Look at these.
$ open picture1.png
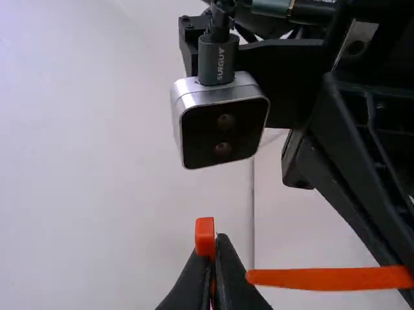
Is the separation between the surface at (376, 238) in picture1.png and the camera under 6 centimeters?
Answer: no
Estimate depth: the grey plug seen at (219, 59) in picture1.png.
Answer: 10.4 centimeters
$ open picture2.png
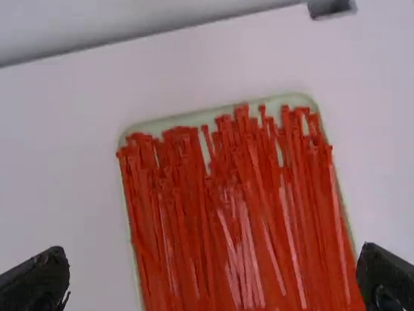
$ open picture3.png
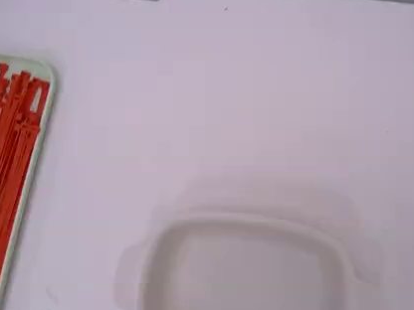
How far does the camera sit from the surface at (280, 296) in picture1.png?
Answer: 50.1 centimeters
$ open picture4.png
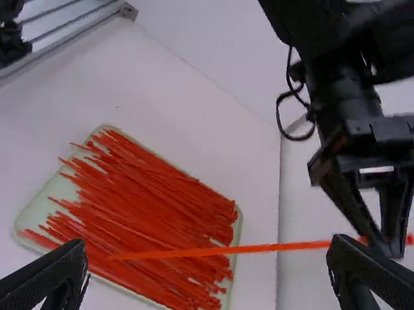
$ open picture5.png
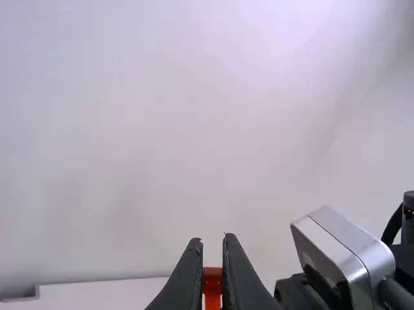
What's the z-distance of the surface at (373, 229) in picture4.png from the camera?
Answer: 19.7 centimeters
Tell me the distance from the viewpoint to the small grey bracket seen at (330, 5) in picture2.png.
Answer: 43.1 centimeters
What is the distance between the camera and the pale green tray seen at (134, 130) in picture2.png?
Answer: 38.6 centimeters
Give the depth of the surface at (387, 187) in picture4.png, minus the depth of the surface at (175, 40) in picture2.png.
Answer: -19.8 centimeters
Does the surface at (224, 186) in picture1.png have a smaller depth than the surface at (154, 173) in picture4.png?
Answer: no
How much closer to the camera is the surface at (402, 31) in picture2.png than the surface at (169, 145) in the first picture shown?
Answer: 23.7 centimeters
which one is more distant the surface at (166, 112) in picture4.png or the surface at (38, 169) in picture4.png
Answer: the surface at (166, 112) in picture4.png
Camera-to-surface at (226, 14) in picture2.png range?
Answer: 43.4 centimeters
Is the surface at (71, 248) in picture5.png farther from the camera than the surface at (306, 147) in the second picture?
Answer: yes
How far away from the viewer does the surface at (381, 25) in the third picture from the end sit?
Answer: 43.9 centimeters
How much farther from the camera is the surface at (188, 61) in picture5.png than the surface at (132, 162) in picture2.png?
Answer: 13.8 centimeters
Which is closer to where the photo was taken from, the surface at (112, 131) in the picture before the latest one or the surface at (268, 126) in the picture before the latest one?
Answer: the surface at (112, 131) in the picture before the latest one
